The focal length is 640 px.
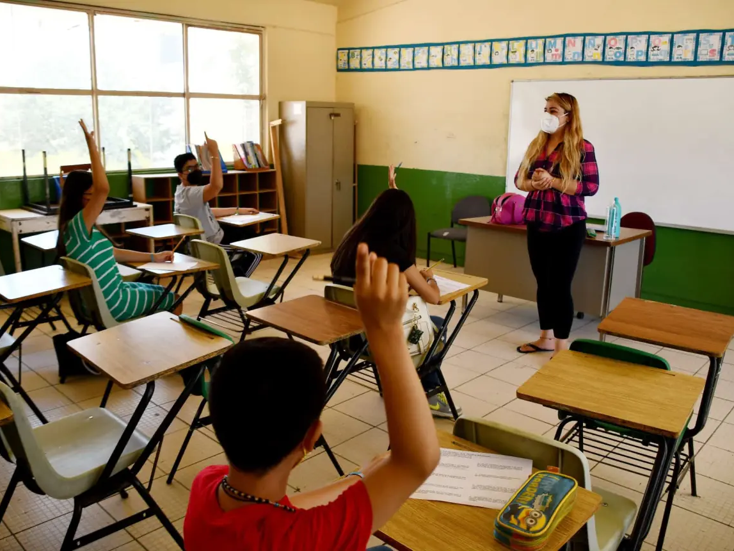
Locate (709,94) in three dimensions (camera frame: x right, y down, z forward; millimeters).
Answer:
(2591, -1369, 4848)

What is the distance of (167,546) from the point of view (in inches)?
87.5

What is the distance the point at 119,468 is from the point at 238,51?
18.9 feet

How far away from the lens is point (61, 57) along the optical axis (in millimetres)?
5589

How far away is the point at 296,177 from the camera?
23.3 feet

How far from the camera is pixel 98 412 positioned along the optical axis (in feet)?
7.45

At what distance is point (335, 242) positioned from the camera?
7494mm

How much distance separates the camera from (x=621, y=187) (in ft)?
17.8

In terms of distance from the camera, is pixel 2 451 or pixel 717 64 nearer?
pixel 2 451

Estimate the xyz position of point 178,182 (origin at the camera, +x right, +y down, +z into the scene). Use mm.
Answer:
(-1858, -913, 6296)

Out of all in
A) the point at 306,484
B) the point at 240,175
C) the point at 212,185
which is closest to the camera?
the point at 306,484

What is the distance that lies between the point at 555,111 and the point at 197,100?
4180mm

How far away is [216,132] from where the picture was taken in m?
6.83

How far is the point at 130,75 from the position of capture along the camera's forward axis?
6.05m

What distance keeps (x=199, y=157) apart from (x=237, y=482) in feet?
19.1

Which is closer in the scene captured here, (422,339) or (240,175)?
(422,339)

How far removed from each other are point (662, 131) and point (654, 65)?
0.53 m

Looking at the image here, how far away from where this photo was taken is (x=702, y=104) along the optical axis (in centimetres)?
488

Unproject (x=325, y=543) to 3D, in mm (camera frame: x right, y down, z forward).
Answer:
(-62, 397, 947)

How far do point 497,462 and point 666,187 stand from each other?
4.39 meters

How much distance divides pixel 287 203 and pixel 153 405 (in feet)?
13.8

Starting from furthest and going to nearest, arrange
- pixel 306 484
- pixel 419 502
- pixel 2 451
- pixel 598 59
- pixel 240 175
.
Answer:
pixel 240 175 > pixel 598 59 > pixel 306 484 > pixel 2 451 > pixel 419 502

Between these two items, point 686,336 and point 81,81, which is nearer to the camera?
point 686,336
